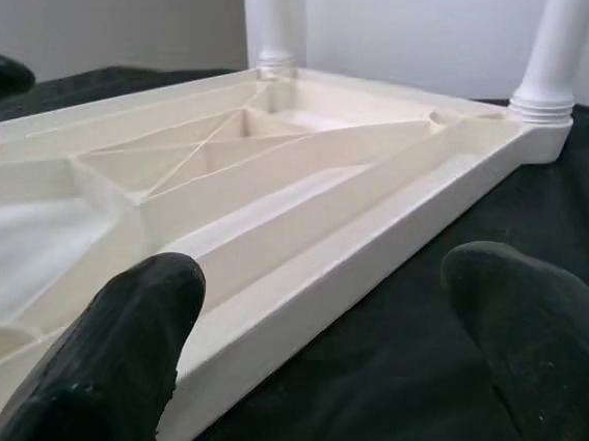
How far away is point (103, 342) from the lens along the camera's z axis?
6.2 centimetres

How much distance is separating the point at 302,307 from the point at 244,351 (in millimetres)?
28

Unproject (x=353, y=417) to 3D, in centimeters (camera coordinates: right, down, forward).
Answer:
(2.0, 6.8, 14.4)

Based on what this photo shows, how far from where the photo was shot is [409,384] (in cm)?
15.6

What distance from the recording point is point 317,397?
0.494 feet

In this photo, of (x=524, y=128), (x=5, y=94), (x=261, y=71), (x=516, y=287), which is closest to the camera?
(x=516, y=287)

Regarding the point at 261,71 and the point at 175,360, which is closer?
the point at 175,360

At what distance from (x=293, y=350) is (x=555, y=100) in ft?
0.90

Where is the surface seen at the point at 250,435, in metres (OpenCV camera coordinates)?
(-0.014, 0.071, 0.138)

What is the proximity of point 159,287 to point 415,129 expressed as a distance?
0.912 feet

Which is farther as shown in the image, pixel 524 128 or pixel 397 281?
pixel 524 128

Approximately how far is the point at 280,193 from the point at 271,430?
16.1cm

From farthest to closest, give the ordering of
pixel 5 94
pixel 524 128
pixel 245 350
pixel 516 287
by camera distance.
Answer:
pixel 524 128 > pixel 5 94 > pixel 245 350 > pixel 516 287

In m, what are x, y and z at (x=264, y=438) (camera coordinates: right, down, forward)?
(-0.010, 0.072, 0.137)

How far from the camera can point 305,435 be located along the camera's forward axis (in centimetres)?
13.8

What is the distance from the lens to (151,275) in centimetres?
8.0

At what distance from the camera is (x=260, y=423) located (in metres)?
0.14

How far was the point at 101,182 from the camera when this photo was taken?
0.25 m

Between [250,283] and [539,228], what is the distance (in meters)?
0.17

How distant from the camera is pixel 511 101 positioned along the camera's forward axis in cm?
32.4

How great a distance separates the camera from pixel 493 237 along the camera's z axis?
9.19 inches

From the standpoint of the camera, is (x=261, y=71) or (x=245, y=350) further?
(x=261, y=71)
